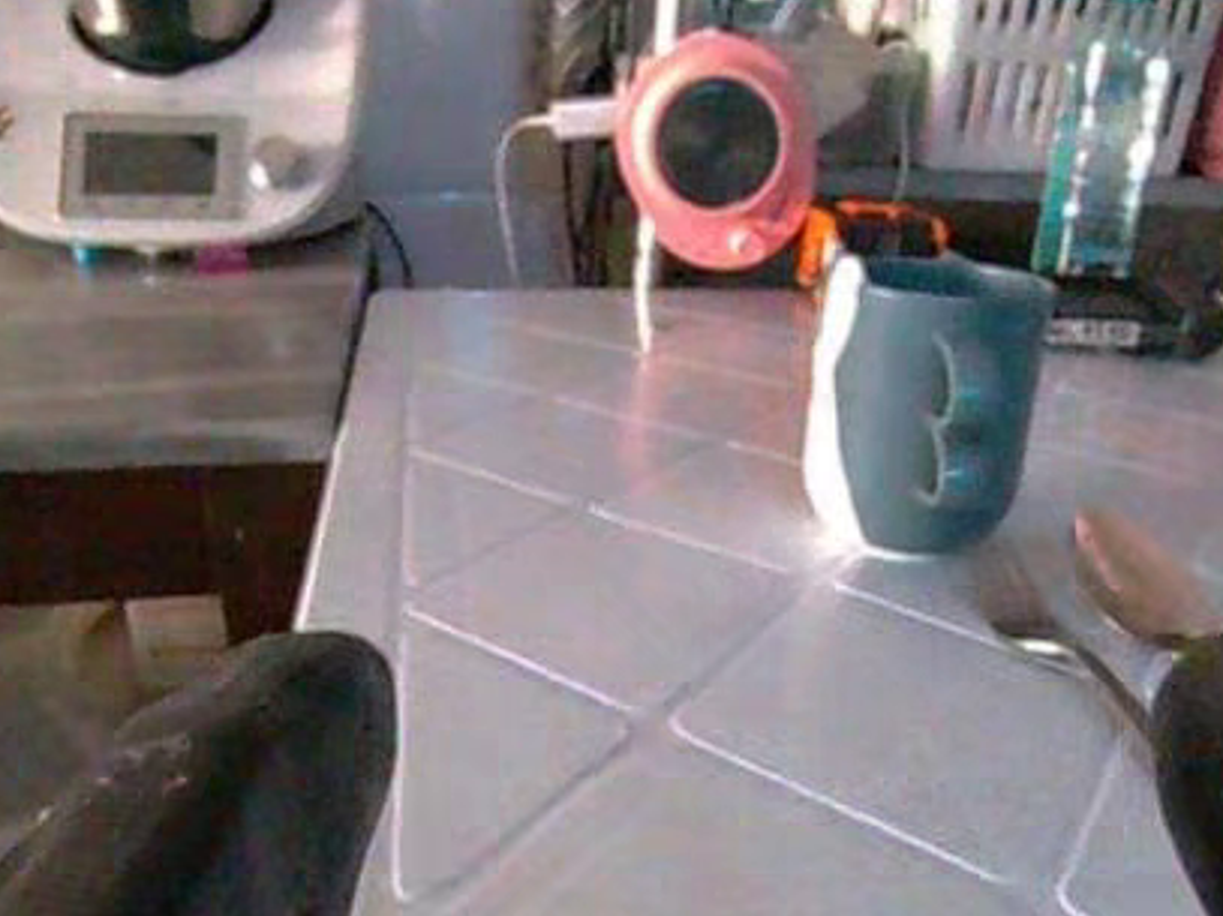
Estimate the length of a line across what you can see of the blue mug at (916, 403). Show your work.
Actual size ≈ 7.2 cm
Endpoints: (811, 384), (1029, 424)
Size in pixels = sqrt((1029 - 811)^2 + (424 - 384)^2) = 222 px
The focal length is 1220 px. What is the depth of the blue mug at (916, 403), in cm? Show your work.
Distance = focal length * actual size / size in pixels = 1220 * 7.2 / 222 = 39.6 cm
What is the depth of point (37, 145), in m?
0.812
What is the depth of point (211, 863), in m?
0.067
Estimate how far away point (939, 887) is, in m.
0.257
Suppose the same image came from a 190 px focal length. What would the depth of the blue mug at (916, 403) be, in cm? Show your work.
Distance = focal length * actual size / size in pixels = 190 * 7.2 / 222 = 6.2 cm
